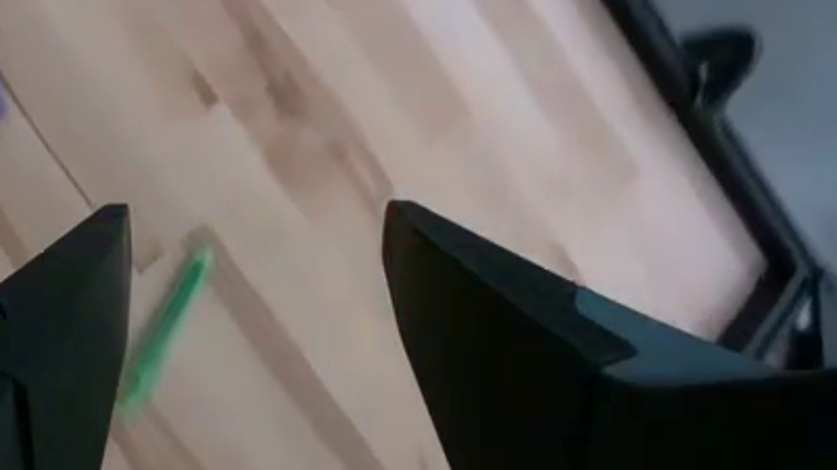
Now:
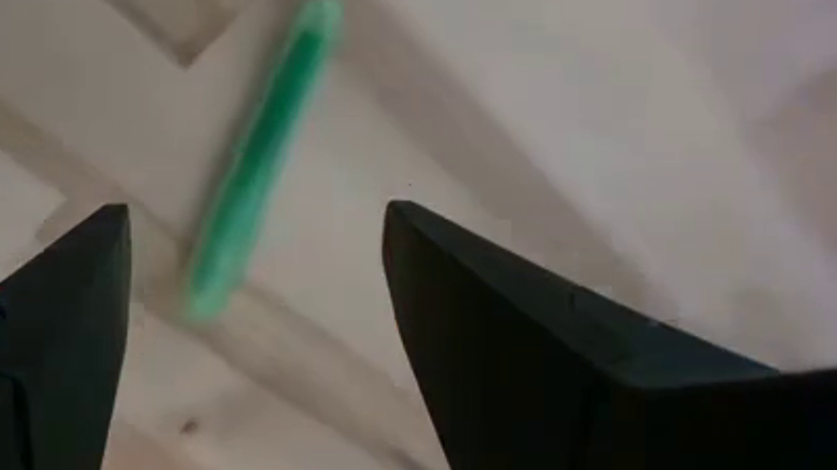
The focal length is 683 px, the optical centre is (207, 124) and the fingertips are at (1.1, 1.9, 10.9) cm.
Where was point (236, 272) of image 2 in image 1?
[150, 389]
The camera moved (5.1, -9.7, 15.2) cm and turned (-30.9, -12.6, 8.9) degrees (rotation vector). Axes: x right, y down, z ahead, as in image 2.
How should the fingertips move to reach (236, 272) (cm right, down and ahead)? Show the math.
In image 1: (150, 389)
Lens distortion: small
Without the rotation = (150, 389) rotated by (30.9, 12.6, -8.9) degrees = (314, 1)
Parallax in y = 1 - 272 = -271 px
Pixels from centre = 1 - 124 = -123 px
Depth = (focal length * move down - pixels from centre * move ahead) / parallax = (683 * (-9.7) - (-123) * 15.2) / (-271) = (-6625.1 - (-1869.6)) / (-271) = -4755.5 / (-271) = 17.5 cm
Right of the camera = (x - centre x) * depth / focal length = (236 - 207) * 17.5 / 683 = 0.7 cm
Down from the camera = (y - centre y) * depth / focal length = (272 - 124) * 17.5 / 683 = 3.8 cm
From the fingertips = (right, down, depth) - fingertips = (0.7, 3.8, 17.5) - (1.1, 1.9, 10.9) = (-0.4, 1.9, 6.6) cm
Between the fingers? no
